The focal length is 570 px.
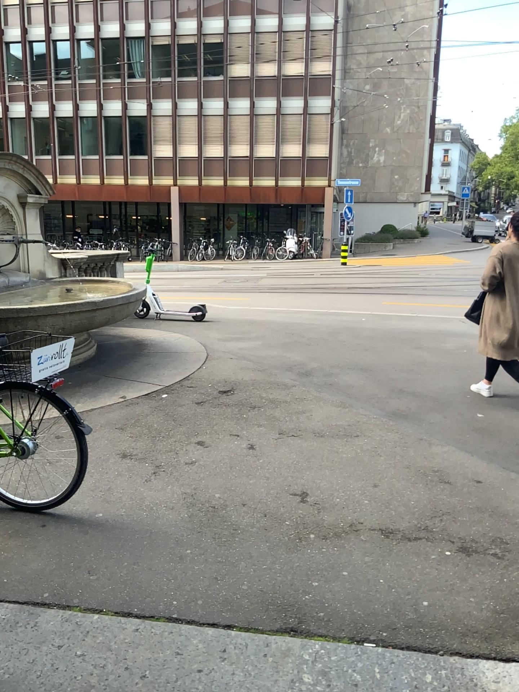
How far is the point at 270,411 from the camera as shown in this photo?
4793 mm

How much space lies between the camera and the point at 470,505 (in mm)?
3195

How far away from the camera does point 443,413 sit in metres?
4.70

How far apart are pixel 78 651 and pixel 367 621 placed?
108 cm

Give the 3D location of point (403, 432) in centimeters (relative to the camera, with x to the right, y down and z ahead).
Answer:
(109, 71, 432)

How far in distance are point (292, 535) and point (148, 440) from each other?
1558 mm

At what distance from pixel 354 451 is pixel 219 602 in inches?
73.6

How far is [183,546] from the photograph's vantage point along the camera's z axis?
2732mm

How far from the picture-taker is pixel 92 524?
2.91m

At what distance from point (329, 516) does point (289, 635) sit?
38.5 inches

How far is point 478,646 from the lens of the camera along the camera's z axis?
6.89 feet

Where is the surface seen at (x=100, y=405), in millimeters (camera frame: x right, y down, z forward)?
(-1321, 559, 4777)

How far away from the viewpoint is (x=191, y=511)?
308cm

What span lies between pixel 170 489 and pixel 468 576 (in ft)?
5.43

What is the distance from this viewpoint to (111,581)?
96.7 inches

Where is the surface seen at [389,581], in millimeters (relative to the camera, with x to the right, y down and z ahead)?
(569, 1056, 2492)

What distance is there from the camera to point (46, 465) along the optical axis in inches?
140
